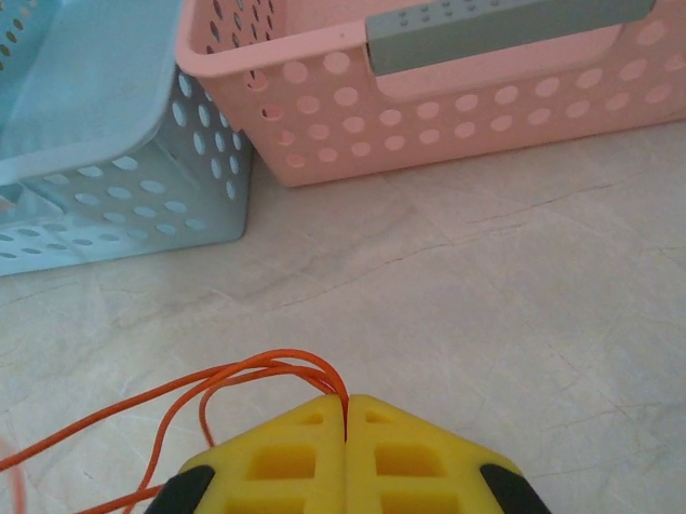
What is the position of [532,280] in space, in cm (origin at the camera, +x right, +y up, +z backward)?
(7.4, -0.9, -16.6)

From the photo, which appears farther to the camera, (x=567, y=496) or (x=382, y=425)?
(x=567, y=496)

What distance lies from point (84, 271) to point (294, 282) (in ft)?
0.392

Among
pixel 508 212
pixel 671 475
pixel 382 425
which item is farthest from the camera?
pixel 508 212

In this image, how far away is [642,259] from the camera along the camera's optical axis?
160 millimetres

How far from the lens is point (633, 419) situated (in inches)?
5.43

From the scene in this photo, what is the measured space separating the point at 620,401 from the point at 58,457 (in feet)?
0.723

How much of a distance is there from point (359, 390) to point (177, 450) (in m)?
0.077

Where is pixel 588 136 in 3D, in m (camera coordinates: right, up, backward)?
(0.108, 0.053, -0.188)

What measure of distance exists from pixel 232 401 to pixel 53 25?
0.360m

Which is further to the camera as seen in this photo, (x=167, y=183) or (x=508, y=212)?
(x=508, y=212)

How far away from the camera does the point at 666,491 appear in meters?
0.128

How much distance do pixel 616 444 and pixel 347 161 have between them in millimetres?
144

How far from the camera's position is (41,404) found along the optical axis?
192 mm

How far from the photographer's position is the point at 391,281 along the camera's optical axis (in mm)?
179

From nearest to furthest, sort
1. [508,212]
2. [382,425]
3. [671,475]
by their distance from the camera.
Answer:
[382,425], [671,475], [508,212]

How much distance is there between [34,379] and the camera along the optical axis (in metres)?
0.199

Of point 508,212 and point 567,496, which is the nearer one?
point 567,496

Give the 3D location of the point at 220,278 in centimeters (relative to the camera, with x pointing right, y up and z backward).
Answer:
(-5.8, -1.0, -20.0)

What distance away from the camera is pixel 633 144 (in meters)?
0.182

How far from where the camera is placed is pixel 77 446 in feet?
0.584

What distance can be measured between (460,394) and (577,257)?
7.1 centimetres

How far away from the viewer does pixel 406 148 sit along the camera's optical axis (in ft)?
0.597
